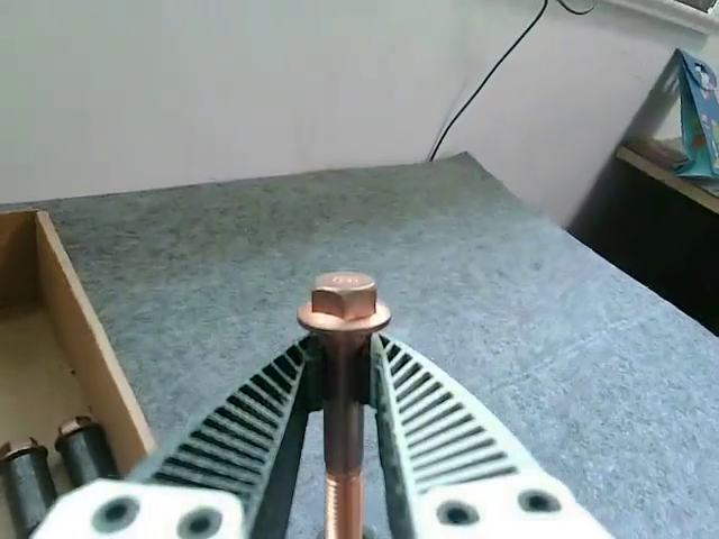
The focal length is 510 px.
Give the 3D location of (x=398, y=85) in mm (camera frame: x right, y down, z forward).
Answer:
(43, -197, 543)

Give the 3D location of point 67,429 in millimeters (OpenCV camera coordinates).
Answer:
(-135, 75, 237)

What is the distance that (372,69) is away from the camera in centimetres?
50.7

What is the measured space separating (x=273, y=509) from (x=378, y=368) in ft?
0.113

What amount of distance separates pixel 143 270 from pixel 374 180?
0.995ft

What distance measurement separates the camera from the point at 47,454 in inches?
9.26

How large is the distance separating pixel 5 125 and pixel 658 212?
4.044ft

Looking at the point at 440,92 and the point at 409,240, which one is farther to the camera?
the point at 440,92

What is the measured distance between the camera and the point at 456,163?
27.44 inches

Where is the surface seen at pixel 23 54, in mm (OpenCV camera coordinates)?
(-212, -136, 320)

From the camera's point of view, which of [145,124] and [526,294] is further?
[526,294]

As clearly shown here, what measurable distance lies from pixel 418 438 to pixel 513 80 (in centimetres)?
66.9

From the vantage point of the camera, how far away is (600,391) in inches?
15.76

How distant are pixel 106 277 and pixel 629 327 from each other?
0.455 metres

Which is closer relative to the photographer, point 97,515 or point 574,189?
point 97,515

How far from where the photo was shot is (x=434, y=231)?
0.529 m

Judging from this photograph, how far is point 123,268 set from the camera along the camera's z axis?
0.352 meters

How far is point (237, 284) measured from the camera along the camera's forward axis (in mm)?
375

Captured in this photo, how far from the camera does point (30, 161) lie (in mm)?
363

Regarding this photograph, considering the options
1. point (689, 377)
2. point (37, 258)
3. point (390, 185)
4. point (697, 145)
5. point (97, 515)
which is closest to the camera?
point (97, 515)

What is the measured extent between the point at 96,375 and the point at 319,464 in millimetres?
125

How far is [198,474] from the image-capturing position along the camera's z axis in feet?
0.274

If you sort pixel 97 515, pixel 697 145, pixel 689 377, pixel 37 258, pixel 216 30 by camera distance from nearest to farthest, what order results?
pixel 97 515 → pixel 37 258 → pixel 216 30 → pixel 689 377 → pixel 697 145
